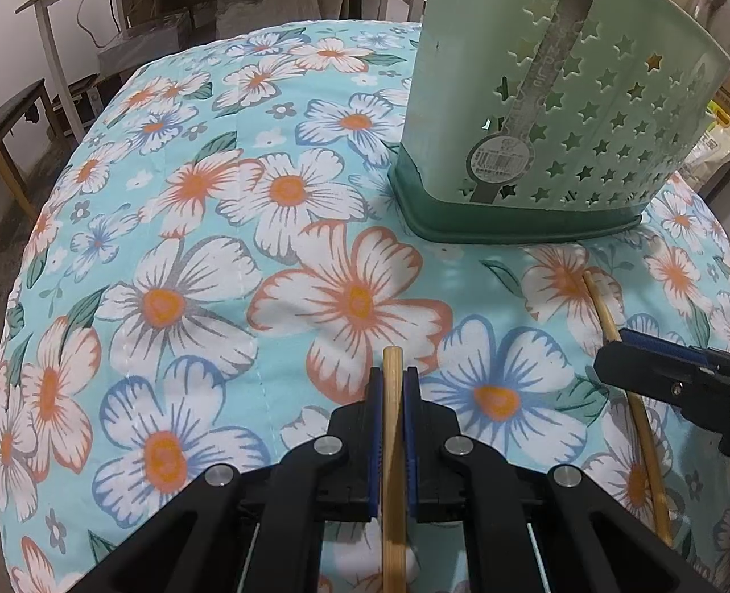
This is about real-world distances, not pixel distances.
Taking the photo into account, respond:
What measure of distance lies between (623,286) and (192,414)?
21.0 cm

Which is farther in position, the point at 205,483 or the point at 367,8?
the point at 367,8

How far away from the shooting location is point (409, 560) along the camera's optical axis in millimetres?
87

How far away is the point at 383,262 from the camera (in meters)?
0.139

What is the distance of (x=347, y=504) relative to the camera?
65 mm

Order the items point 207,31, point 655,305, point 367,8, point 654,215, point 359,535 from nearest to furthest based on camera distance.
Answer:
point 359,535
point 655,305
point 654,215
point 207,31
point 367,8

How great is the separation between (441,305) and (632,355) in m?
0.084

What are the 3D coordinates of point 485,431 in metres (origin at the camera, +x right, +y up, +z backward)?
(0.041, -0.047, -0.110)

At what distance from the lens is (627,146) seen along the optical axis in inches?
4.62

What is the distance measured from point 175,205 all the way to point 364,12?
66.65 inches

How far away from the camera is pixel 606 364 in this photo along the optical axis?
116 millimetres

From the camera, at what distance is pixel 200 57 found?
0.854ft

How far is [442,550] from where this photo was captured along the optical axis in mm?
89

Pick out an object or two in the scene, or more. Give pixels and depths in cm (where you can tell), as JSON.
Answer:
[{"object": "metal spoon", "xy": [725, 12]}, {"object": "bamboo chopstick", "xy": [394, 501], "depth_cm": 9.7}, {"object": "holder", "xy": [535, 103], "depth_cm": 9.9}]

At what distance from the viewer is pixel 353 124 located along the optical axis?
0.189m

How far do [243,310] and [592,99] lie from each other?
0.153m

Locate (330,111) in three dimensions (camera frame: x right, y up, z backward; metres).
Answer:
(-0.023, 0.112, -0.192)

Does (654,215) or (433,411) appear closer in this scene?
(433,411)
